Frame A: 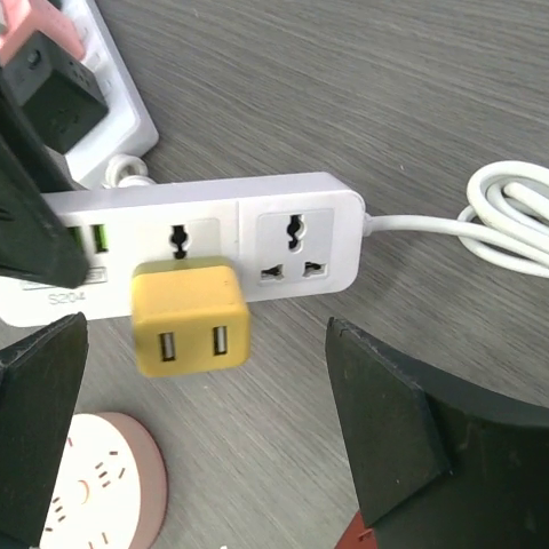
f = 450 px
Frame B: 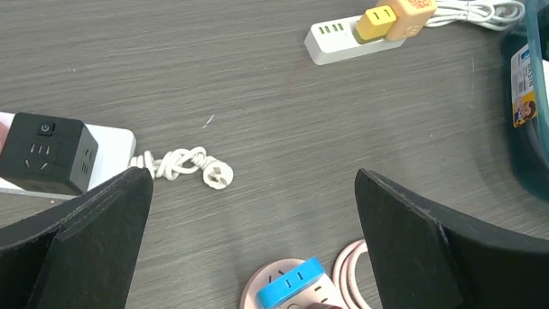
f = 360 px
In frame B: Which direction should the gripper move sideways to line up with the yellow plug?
right
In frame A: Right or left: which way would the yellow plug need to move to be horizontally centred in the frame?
right
